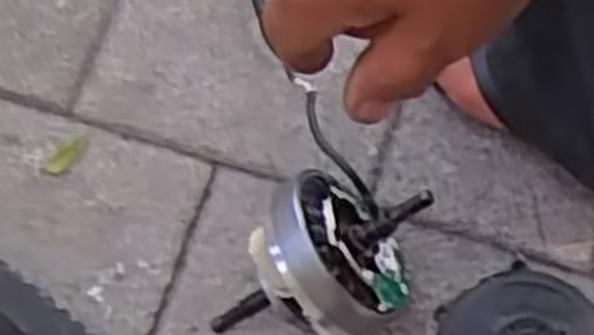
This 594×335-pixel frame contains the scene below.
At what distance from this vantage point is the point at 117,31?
864mm

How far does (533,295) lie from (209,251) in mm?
246

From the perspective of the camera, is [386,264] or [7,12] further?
[7,12]

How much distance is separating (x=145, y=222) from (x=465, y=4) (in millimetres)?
512

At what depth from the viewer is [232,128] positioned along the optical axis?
2.711ft

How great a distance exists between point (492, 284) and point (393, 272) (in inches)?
3.26

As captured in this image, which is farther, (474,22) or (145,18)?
(145,18)

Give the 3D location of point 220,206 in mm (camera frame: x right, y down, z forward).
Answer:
(-58, 30, 816)

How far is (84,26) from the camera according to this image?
2.845 feet

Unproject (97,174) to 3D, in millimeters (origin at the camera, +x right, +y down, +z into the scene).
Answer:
(-151, 5, 820)

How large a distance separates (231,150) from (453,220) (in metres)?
0.180

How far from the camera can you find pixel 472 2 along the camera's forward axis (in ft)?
1.094

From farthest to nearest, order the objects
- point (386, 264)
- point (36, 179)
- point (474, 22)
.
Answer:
point (36, 179)
point (386, 264)
point (474, 22)

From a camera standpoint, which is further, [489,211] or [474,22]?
[489,211]

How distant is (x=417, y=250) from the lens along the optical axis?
794 mm

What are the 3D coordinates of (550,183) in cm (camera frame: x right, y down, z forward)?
(19.6, 1.2, 80.3)

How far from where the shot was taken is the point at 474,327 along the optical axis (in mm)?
755

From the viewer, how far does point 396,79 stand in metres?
0.376

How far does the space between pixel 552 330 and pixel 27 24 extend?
47.7 cm

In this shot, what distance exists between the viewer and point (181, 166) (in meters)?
0.823

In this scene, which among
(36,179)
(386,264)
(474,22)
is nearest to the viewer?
(474,22)

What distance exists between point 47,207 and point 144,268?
0.291 ft

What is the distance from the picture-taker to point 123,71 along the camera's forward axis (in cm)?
85.4
